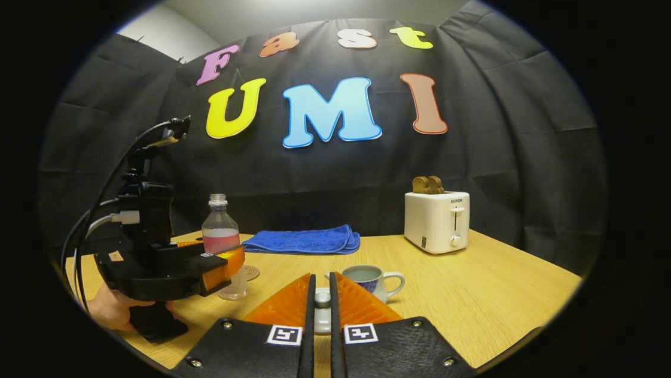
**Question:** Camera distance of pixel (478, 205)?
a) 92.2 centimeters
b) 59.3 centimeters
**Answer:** b

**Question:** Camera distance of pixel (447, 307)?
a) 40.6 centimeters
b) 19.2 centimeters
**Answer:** b

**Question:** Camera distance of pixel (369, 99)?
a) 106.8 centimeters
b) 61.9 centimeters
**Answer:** b

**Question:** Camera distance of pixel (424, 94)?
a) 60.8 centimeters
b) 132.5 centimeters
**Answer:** a

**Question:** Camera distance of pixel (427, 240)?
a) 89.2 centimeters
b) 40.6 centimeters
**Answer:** b

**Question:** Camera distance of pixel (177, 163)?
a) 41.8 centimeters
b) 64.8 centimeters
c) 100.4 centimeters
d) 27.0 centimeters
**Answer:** b

